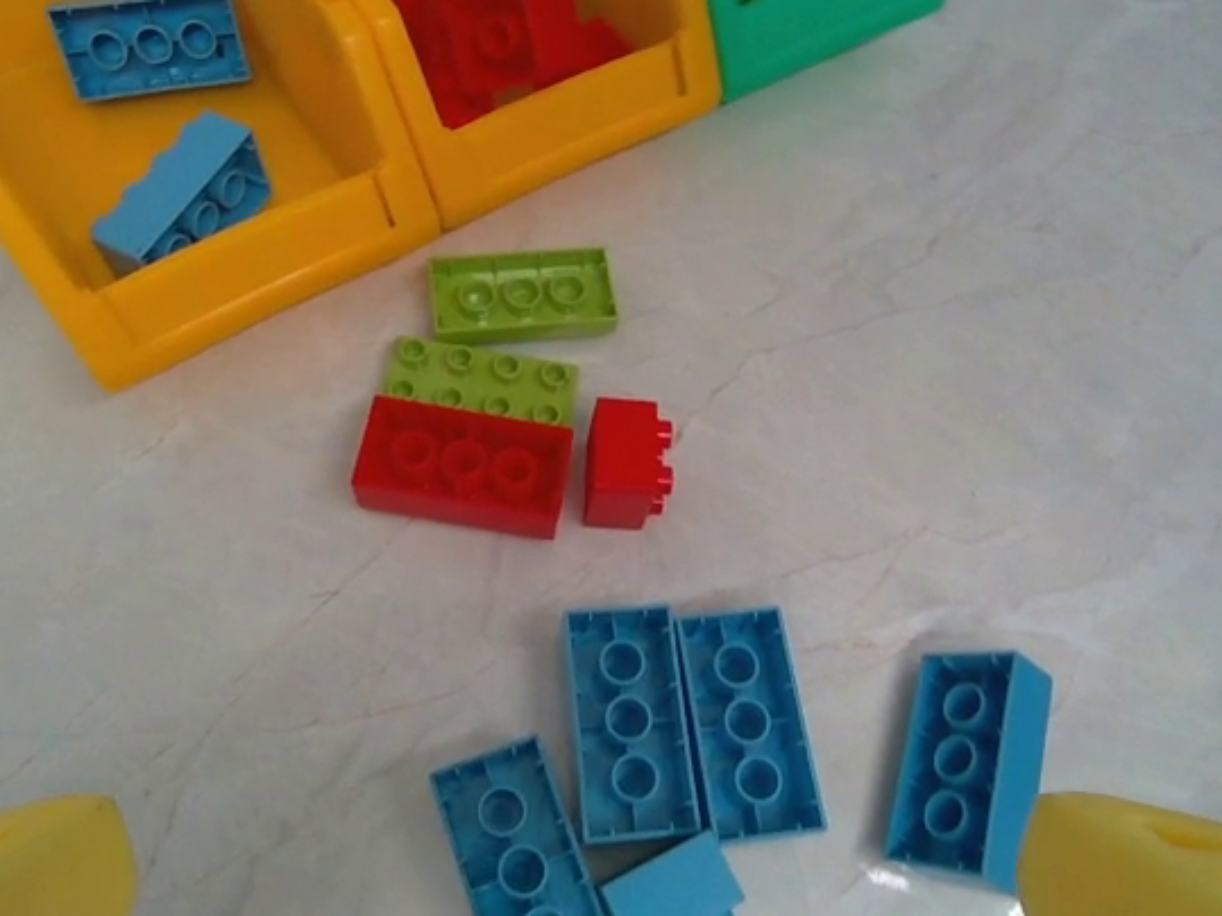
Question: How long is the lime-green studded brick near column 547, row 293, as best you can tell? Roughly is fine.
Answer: 6 cm

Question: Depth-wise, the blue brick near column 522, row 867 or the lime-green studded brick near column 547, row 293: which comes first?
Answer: the blue brick

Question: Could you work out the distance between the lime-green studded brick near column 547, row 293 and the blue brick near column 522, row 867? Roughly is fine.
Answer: 19 cm

